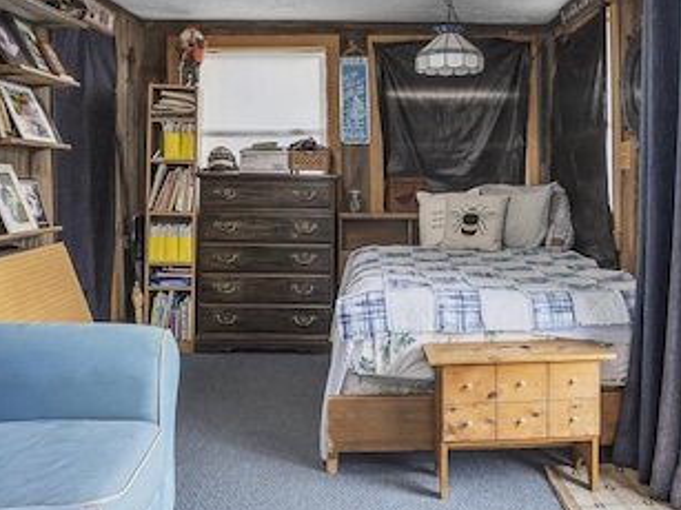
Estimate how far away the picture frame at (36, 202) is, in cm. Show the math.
Edge pixels: (27, 177), (41, 228)
Actual span: about 24.0 cm
Apparent span = sqrt((41 - 27)^2 + (228 - 177)^2) = 53 px
Focal length: about 660 px
Depth = focal length * actual span / apparent span = 660 * 24.0 / 53 = 298.9 cm
